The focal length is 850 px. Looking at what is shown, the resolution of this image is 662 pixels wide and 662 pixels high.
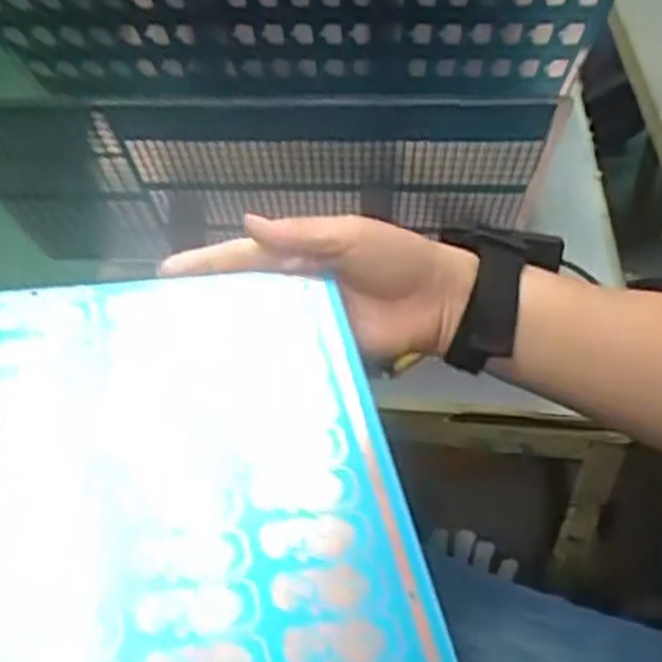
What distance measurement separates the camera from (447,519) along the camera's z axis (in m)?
0.929

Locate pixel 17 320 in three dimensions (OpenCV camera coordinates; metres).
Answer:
(-0.145, -0.005, 0.388)

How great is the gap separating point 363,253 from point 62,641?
0.749ft

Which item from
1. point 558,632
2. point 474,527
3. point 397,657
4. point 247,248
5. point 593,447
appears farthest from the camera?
point 474,527

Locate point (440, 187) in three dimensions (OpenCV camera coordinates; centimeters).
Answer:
(7.8, -10.3, 60.5)

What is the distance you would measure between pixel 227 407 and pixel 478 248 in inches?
6.77

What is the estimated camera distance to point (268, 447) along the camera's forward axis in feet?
1.180

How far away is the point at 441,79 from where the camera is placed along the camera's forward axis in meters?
0.679

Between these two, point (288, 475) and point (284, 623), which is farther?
point (288, 475)

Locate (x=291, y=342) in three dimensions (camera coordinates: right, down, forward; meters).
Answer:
(-0.018, 0.006, 0.393)

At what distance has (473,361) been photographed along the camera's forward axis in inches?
17.86

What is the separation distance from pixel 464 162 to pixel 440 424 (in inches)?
7.93

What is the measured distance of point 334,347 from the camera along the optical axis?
40.1 cm

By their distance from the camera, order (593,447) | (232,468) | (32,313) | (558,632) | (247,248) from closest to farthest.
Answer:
1. (232,468)
2. (32,313)
3. (247,248)
4. (558,632)
5. (593,447)

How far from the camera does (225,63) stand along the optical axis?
2.170 feet

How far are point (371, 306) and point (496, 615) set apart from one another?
0.235m

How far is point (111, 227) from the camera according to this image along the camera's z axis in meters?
0.678

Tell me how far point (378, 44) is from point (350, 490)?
1.312 feet

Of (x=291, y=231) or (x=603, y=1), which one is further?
(x=603, y=1)

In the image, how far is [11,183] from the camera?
616 mm

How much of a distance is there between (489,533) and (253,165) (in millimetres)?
531

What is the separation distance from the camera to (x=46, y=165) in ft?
1.944

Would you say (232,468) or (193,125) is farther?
(193,125)
